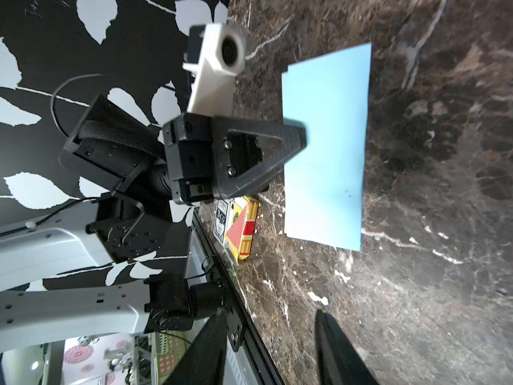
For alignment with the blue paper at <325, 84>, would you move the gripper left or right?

Right

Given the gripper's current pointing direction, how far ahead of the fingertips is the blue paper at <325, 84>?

0.098 m

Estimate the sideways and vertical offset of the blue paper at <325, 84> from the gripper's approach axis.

Right: 0.037 m; up: 0.087 m

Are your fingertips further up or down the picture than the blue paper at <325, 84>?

Down

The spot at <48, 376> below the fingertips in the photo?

Yes

